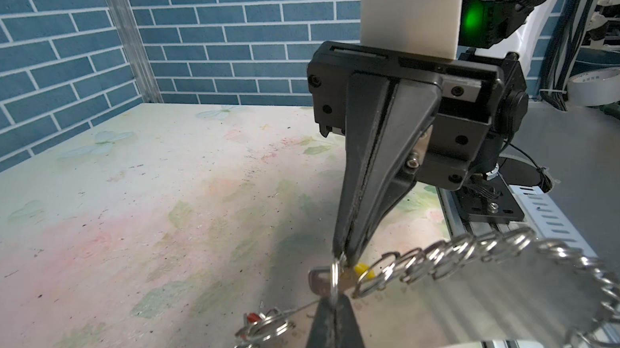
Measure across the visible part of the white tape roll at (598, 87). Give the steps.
Real span ≈ 7.1 cm
Opposite edges: (596, 70), (601, 104)
Span in pixels = √((601 - 596)² + (104 - 70)²) = 34 px
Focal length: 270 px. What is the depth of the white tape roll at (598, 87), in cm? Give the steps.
Distance = focal length · real span / span in pixels = 270 · 7.1 / 34 = 56.4 cm
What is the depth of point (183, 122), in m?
0.595
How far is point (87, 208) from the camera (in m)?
0.366
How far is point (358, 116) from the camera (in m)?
0.120
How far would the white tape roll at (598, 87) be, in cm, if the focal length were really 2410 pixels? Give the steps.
Distance = focal length · real span / span in pixels = 2410 · 7.1 / 34 = 503.3 cm
